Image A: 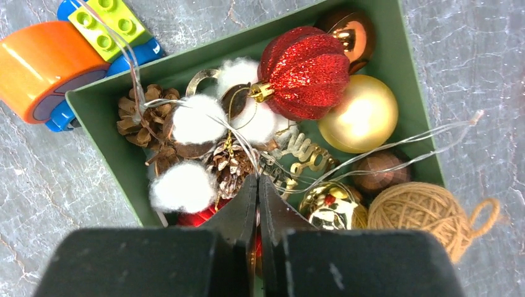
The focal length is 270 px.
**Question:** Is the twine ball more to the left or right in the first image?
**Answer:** right

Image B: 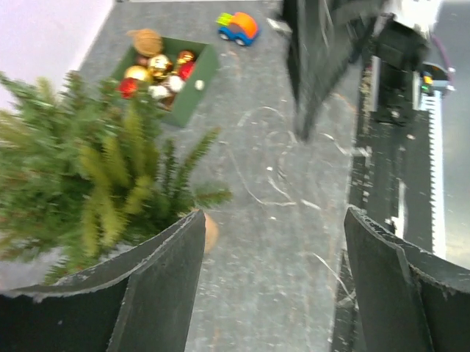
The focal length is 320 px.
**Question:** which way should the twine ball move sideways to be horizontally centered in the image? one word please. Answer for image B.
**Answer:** right

